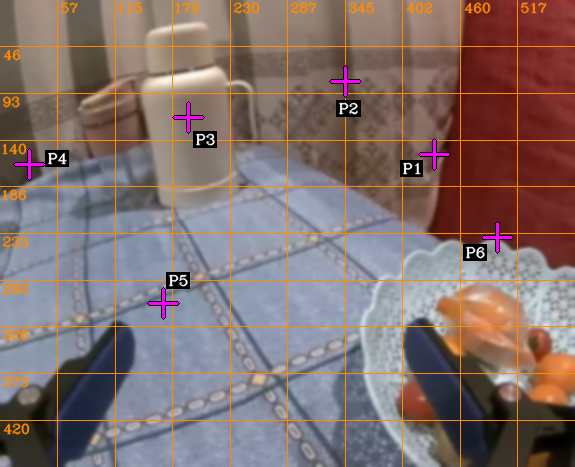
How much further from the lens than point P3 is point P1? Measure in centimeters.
Depth difference is 60cm.

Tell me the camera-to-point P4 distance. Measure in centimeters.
50cm.

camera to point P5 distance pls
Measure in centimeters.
It's roughly 29cm from the lens.

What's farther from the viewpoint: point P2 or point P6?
I think point P6.

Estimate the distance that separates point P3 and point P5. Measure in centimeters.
I'd say 23cm.

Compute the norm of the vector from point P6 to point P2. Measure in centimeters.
It's about 66cm.

